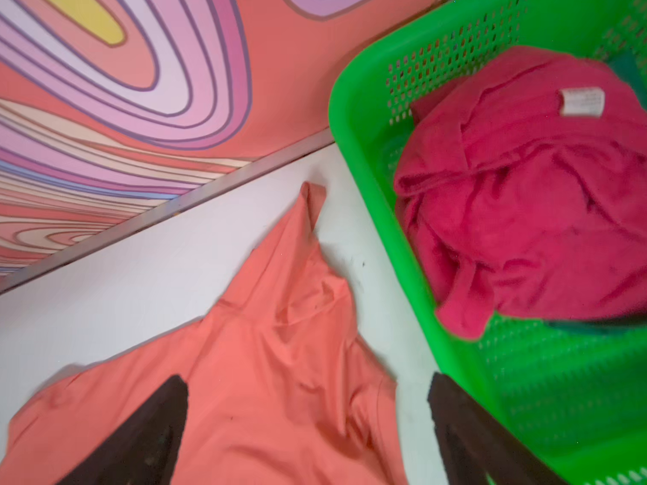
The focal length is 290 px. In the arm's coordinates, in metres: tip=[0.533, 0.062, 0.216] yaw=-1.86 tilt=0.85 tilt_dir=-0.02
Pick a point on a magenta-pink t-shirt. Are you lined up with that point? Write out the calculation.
Magenta-pink t-shirt: pixel (532, 220)
Going straight down, the gripper lands at: (364, 354)
Offset right in the image ≈ 0.133 m
Offset up in the image ≈ 0.087 m
Image right, in the arm's axes = (cos(yaw), sin(yaw)) = (cos(-1.86), sin(-1.86)) = (-0.285, -0.958)
Image up, in the arm's axes = (-sin(yaw), cos(yaw)) = (0.958, -0.285)
Move = offset right × image right + offset up × image up = 0.133 × (-0.285, -0.958) + 0.087 × (0.958, -0.285) = (0.045, -0.152) m
Target = tip + move = (0.533, 0.062) + (0.045, -0.152) = (0.578, -0.090) m
Distance to move = √(0.045² + (-0.152)²) = 0.159 m
Lined up (within 0.02 m)? 0.159 ≥ 0.02, so no
